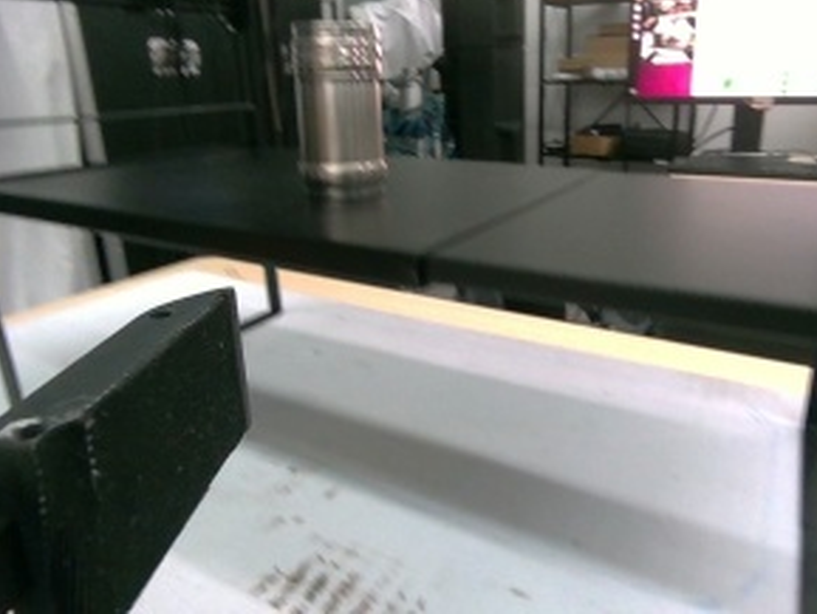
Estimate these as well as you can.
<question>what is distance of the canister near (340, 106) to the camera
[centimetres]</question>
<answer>27.9 cm</answer>
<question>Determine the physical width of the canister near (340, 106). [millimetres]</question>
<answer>38 mm</answer>
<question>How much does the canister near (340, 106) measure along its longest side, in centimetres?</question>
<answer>7.6 cm</answer>
